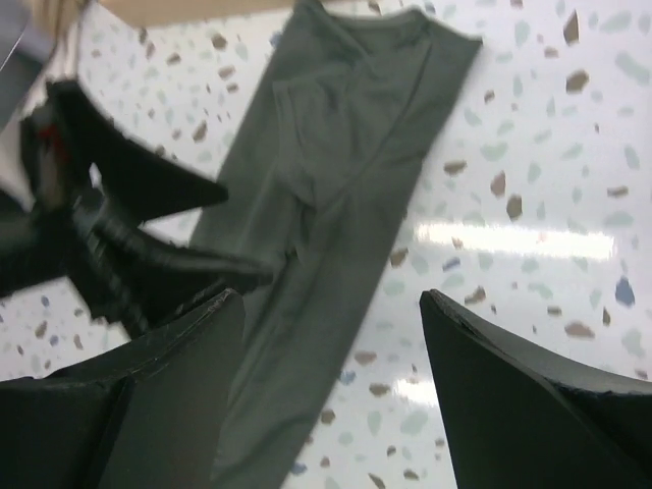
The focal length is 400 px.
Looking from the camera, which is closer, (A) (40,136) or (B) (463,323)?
(B) (463,323)

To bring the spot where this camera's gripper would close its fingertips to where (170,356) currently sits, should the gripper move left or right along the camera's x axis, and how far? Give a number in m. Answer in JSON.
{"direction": "left", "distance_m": 0.034}

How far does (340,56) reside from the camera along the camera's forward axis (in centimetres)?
38.0

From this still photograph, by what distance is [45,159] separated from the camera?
7.03 inches

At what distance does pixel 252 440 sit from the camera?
391mm

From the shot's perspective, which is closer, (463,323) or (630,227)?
(463,323)

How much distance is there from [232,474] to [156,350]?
37.4 centimetres

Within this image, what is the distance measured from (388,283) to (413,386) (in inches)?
3.64

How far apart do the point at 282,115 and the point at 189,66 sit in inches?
5.73

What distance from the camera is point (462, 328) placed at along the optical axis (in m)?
0.104

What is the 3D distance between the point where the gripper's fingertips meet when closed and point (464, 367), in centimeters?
5.9

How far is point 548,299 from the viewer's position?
0.320 meters

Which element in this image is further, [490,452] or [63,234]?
[63,234]

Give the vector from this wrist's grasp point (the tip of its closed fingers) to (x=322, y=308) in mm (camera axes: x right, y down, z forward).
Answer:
(-10, 35, 224)

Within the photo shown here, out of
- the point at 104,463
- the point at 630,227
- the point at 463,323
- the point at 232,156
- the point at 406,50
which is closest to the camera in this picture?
the point at 104,463

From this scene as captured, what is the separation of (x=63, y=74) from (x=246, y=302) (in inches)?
15.24

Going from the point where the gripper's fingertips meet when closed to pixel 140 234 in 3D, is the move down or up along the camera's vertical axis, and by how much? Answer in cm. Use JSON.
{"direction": "up", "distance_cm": 2.5}

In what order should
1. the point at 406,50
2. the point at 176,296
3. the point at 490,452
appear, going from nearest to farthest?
1. the point at 490,452
2. the point at 176,296
3. the point at 406,50

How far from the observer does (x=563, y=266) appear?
318 millimetres

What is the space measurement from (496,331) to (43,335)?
57.7 cm

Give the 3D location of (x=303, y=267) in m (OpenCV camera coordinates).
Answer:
(-0.029, 0.016, 0.380)

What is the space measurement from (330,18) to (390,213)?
0.193 metres

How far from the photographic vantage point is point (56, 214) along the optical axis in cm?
16.9

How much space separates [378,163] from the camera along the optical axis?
0.371 meters

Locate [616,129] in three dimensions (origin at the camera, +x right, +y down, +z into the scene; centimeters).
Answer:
(22.3, -9.5, 31.2)

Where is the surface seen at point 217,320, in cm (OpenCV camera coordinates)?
(-3.4, 2.0, 11.8)

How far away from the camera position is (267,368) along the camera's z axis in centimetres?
39.0
